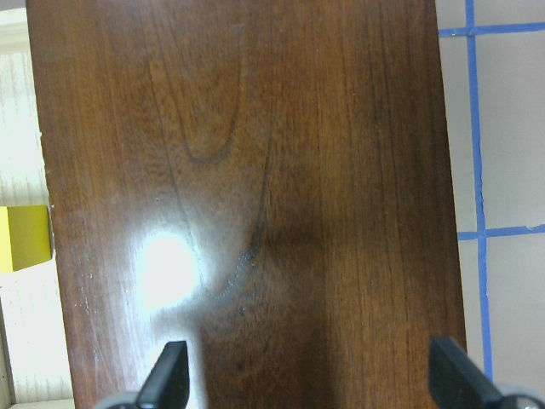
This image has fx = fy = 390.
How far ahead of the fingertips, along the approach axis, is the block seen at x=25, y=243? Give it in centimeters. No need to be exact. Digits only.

15

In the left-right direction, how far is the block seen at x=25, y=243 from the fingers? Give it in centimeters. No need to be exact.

left by 21

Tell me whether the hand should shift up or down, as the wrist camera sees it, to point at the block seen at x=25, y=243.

up

